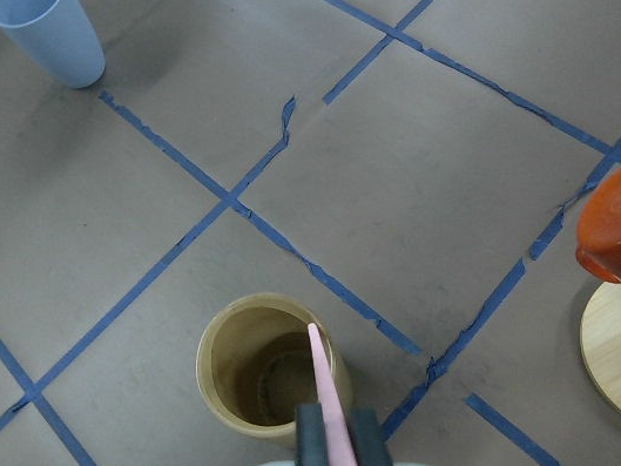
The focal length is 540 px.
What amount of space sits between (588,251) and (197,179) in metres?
0.351

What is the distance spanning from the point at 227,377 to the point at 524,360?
223 millimetres

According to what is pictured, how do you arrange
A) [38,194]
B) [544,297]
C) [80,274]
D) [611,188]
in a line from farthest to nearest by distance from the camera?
1. [38,194]
2. [80,274]
3. [544,297]
4. [611,188]

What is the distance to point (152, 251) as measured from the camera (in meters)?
0.499

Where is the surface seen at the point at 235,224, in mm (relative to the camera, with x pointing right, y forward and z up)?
(-69, 497, 8)

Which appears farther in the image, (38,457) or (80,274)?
(80,274)

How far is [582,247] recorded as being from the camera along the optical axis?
300mm

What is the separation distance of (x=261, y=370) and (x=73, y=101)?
0.380 metres

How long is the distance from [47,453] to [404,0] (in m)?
0.545

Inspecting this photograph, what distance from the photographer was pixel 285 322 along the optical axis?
36.2 centimetres

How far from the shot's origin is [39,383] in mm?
464

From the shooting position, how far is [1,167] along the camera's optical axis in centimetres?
57.1

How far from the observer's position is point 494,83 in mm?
513

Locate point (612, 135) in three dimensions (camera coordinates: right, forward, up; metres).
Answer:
(0.259, 0.472, 0.084)

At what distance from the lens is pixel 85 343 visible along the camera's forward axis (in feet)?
1.553

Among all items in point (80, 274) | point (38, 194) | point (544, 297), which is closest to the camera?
point (544, 297)

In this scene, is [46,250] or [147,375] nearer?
[147,375]

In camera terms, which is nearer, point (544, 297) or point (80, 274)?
point (544, 297)

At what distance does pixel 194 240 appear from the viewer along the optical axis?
19.60 inches

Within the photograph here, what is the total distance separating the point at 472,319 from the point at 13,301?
1.353 feet

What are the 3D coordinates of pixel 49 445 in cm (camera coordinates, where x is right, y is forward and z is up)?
(-21.5, 44.1, -17.6)

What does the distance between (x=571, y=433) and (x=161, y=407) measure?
0.311 metres

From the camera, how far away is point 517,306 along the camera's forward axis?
1.398 feet
